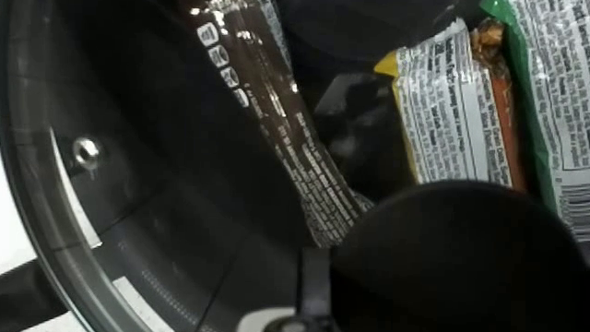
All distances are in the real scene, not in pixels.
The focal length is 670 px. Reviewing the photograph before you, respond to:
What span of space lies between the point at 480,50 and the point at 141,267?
15.8cm

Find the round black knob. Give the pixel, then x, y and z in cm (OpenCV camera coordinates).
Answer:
(453,279), at (3.6, 2.6, 15.2)

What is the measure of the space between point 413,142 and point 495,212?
0.102 metres

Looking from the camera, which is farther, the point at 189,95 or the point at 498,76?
the point at 189,95

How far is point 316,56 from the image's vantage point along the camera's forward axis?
272 millimetres

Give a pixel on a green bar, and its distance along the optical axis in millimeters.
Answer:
(586, 82), 220 millimeters

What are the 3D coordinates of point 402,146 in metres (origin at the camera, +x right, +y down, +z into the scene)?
(0.044, -0.008, 0.277)

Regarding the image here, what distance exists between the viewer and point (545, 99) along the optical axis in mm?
228

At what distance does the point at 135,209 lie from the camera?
283 mm

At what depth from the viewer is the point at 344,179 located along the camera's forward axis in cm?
26.7

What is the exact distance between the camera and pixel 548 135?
0.234 m

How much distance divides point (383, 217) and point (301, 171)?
0.107 metres

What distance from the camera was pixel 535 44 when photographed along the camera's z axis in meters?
0.224

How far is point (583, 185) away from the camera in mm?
235

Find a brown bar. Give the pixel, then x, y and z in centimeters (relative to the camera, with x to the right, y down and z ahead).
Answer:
(282, 109), at (-0.4, -2.1, 25.2)

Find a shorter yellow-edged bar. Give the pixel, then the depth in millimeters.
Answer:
(453, 109), 236 millimeters

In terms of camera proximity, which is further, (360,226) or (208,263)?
(208,263)

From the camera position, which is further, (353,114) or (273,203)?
(273,203)

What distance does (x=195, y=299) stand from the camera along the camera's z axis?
28.9 cm

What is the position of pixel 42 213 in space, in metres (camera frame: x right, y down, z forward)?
(-0.090, 0.017, 0.244)

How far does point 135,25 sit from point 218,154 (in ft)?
0.205
